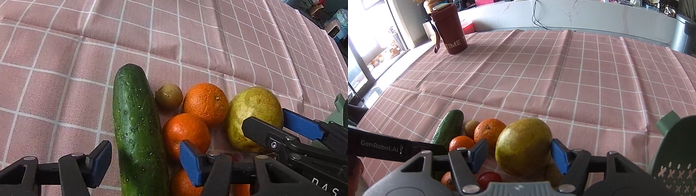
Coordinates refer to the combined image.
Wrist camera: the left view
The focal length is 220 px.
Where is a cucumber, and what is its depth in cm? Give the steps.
Position in the image: (138, 131)
Edges: (114, 137), (161, 132)
Apparent size = sqrt((161 - 114)^2 + (137 - 132)^2) = 47 px
Physical size ≈ 3.7 cm
Depth = focal length * physical size / apparent size = 220 * 3.7 / 47 = 17.3 cm
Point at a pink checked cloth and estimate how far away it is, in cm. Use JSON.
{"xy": [56, 20], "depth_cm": 22.7}
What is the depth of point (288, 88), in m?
0.303
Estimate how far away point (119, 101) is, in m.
0.178
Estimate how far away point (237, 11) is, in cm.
36.0
